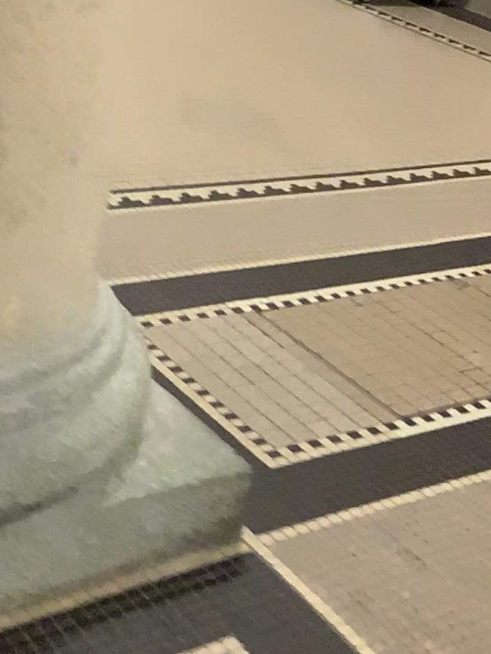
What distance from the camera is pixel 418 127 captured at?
11.6 feet

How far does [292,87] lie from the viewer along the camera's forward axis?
3675mm

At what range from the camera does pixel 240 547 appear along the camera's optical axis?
5.16 feet

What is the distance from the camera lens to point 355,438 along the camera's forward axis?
1.88 m

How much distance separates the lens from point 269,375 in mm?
2008

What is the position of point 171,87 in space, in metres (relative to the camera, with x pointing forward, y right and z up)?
(3.44, -0.21, 0.68)

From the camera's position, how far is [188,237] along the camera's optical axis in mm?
2490

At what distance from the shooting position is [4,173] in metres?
1.24

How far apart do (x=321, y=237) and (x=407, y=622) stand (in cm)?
125

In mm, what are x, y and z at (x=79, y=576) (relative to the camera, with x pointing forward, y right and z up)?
(1418, -193, -289)

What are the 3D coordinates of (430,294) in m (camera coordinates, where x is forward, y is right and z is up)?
(2.45, 0.37, 0.06)

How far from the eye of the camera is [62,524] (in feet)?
4.57

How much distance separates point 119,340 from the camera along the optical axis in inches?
61.0
